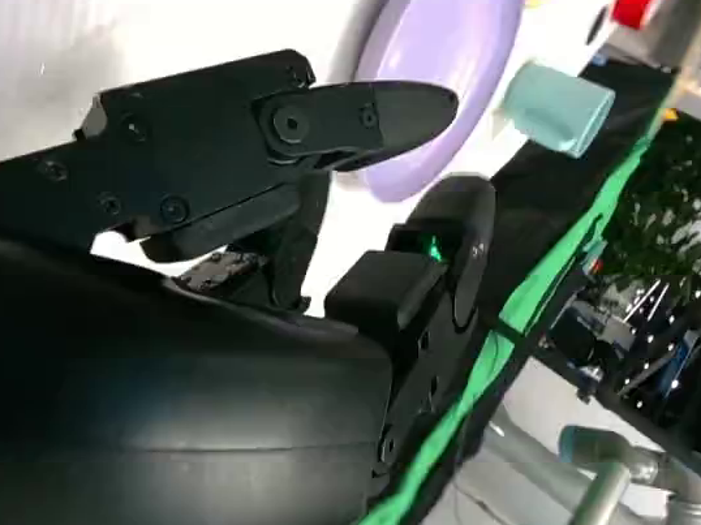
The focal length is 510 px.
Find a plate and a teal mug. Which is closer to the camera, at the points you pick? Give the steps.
Plate: at (439, 51), depth: about 37.3 cm
Teal mug: at (550, 107), depth: about 53.0 cm
Compare the depths: 37.3 < 53.0
Closer to the camera: plate
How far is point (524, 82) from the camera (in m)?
0.55
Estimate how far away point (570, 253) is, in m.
1.09
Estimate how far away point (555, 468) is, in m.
1.44
